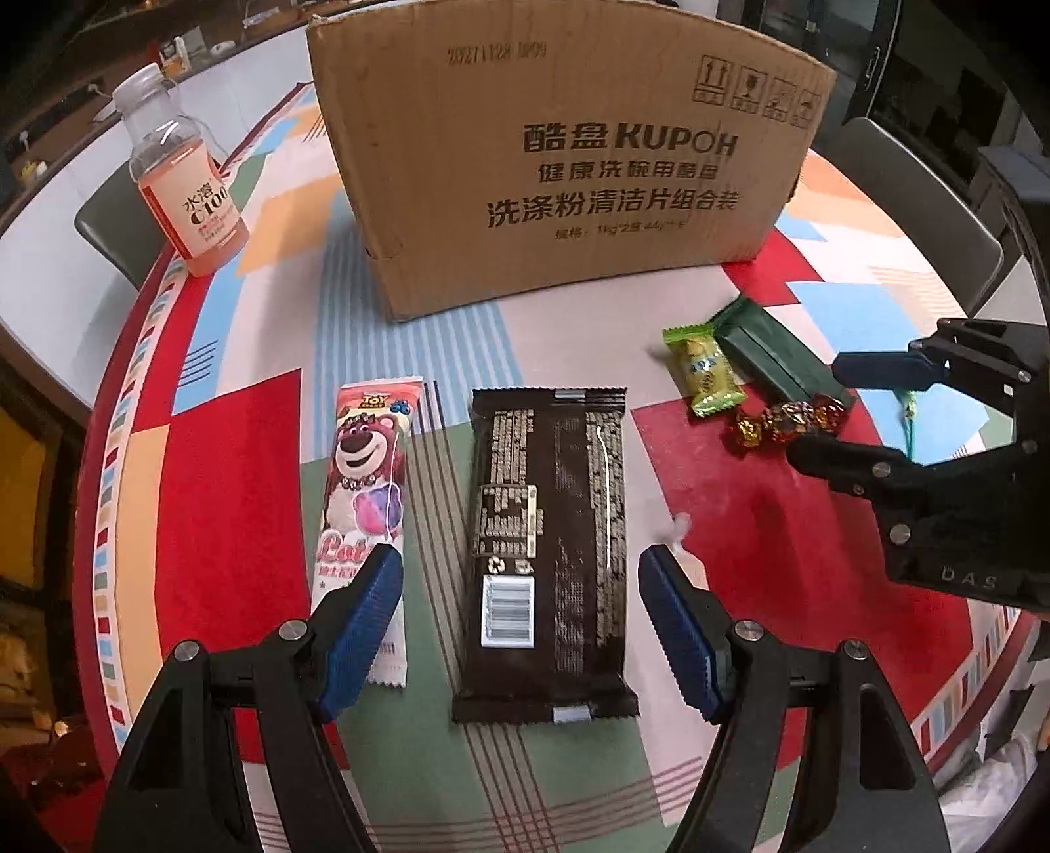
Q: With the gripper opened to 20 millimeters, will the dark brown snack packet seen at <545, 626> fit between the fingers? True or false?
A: false
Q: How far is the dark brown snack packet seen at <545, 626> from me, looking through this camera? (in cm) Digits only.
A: 12.1
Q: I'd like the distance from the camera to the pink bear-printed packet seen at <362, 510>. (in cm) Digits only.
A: 14.2
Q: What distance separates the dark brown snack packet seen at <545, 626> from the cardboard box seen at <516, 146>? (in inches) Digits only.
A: 6.6
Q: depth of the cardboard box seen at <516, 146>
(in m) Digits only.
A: 0.119
